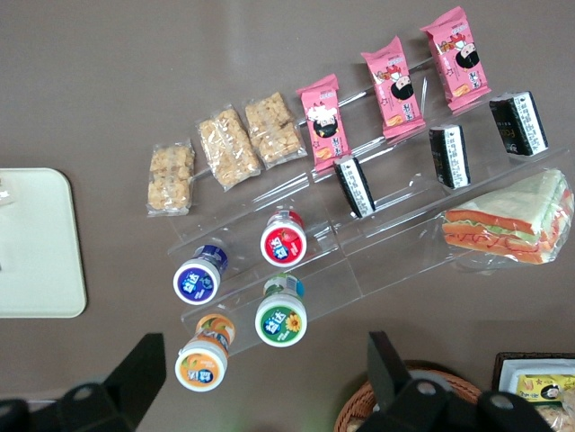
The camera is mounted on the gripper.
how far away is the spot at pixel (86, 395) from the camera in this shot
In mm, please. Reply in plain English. Roughly 94 mm from the viewpoint.
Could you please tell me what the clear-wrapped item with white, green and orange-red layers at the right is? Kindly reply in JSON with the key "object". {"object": "sandwich"}
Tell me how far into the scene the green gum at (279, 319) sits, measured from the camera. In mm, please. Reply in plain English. It's 368 mm away.
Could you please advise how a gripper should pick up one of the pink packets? Please grip it gently across its middle so that the wrapper isn't torn and the contents aren't crushed.
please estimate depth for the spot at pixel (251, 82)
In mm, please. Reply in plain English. 534 mm.
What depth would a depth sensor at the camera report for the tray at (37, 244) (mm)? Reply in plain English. It's roughly 596 mm from the lens.
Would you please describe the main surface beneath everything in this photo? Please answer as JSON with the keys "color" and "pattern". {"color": "grey-brown", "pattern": "plain"}
